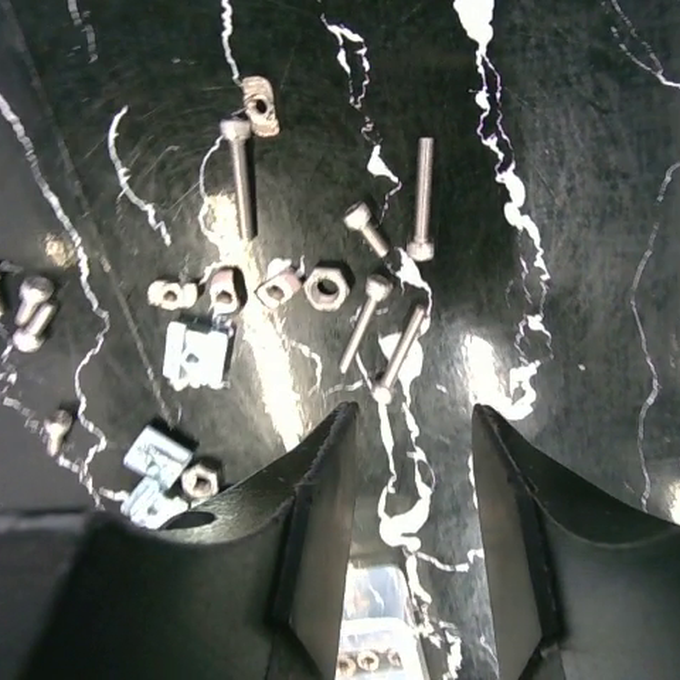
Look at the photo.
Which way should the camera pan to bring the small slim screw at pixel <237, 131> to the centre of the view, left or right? left
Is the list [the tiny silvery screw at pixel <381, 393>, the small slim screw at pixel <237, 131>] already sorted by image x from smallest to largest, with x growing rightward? no
